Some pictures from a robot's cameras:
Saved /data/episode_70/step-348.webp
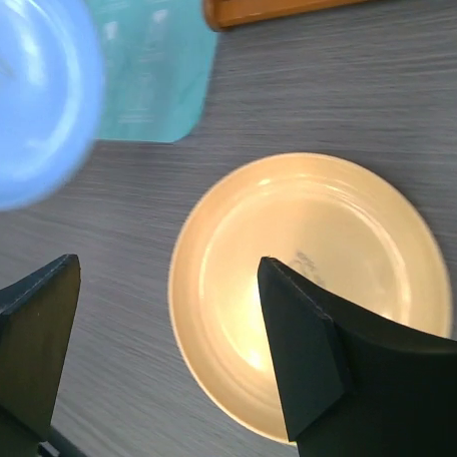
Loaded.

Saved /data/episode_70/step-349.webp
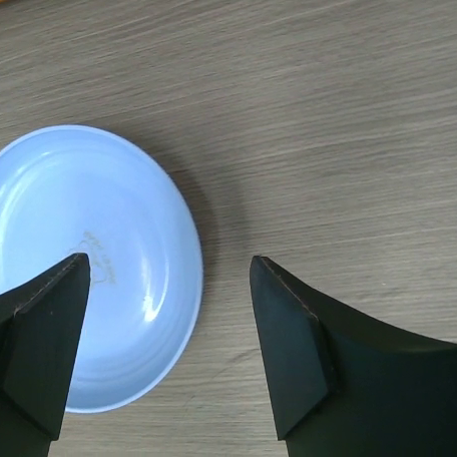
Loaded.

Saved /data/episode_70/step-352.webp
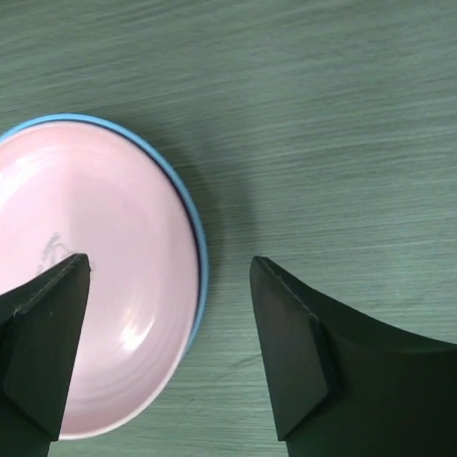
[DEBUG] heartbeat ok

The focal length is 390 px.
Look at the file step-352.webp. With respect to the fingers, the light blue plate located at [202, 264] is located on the right.
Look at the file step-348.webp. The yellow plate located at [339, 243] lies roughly 170 mm from the fingertips.
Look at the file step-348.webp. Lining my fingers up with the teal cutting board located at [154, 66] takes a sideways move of 20 mm to the left.
